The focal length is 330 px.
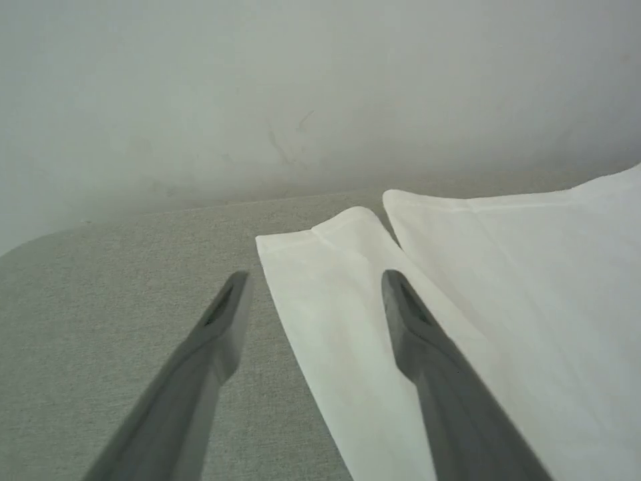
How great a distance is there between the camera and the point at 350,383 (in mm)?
212

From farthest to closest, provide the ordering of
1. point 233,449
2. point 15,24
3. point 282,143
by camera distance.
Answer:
point 282,143 → point 15,24 → point 233,449

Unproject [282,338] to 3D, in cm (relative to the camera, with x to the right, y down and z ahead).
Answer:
(-2.7, 7.0, 23.6)

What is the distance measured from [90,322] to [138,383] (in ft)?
0.235

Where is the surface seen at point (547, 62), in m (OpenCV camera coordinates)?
(0.224, -0.176, 0.306)

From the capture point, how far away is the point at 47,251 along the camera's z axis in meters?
0.309

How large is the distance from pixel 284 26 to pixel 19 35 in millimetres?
213

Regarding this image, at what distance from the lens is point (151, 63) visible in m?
0.283

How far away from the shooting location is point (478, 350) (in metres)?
0.218

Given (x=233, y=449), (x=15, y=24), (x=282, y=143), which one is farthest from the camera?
(x=282, y=143)

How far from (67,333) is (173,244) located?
4.07 inches

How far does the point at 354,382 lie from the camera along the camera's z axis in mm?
212

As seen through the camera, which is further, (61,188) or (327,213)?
(61,188)

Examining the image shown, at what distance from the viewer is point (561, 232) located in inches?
10.88

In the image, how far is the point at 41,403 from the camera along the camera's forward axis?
22.2 cm

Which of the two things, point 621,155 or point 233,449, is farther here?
point 621,155

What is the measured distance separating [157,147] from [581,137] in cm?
50.3

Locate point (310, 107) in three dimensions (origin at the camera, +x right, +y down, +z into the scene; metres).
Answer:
(-0.011, -0.136, 0.331)

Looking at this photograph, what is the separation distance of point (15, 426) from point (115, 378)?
69mm

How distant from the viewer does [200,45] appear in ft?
0.900

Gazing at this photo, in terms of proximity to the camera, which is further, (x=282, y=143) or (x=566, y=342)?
(x=282, y=143)

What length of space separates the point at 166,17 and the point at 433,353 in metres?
0.306

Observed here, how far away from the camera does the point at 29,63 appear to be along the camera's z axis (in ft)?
0.894
